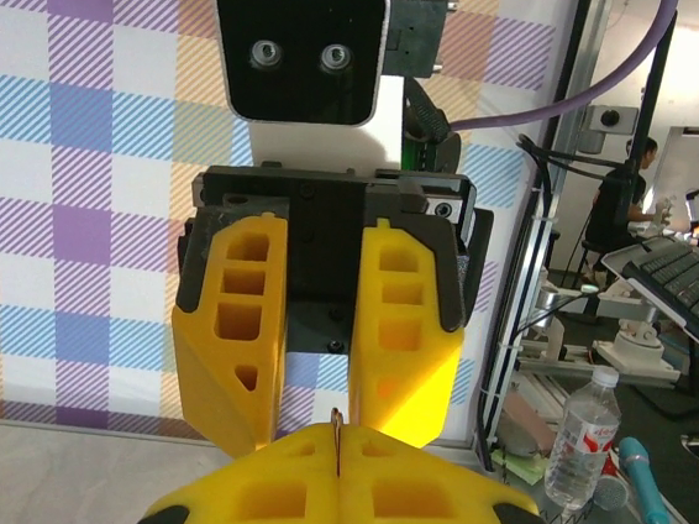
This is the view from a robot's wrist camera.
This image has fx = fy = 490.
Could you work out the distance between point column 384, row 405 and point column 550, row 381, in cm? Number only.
120.5
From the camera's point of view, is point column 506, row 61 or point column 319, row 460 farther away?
point column 506, row 61
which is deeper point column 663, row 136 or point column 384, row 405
point column 663, row 136
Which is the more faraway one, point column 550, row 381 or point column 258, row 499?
point column 550, row 381
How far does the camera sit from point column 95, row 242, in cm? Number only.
73.8
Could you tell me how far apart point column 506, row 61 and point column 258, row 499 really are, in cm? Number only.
74.9
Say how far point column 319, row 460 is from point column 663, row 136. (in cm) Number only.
468.0
